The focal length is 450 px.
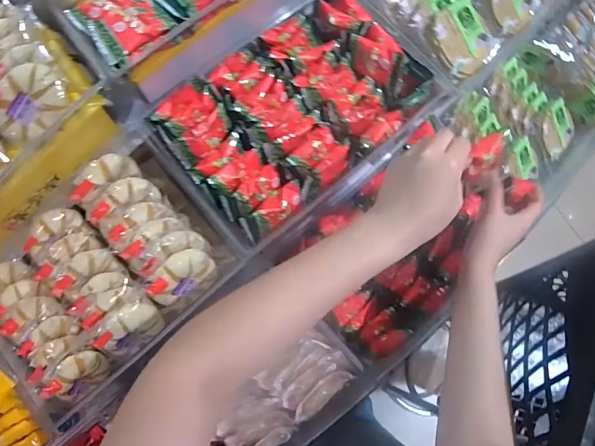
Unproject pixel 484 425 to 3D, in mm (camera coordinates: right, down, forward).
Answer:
(169, 184, 355)

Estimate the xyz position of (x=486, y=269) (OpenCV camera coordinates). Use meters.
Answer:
(0.196, 0.049, 0.440)

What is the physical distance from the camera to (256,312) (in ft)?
1.162

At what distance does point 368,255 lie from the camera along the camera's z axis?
1.216 ft

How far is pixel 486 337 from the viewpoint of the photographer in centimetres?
41.0

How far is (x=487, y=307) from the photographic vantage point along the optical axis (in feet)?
1.398

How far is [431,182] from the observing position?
362 millimetres

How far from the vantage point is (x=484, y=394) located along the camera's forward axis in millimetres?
378

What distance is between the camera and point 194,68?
478 mm

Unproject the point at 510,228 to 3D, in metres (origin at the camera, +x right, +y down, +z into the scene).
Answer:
(0.229, 0.005, 0.450)

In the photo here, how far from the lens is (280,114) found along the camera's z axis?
47.7 cm

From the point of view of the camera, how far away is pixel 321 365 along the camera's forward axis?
1.739ft
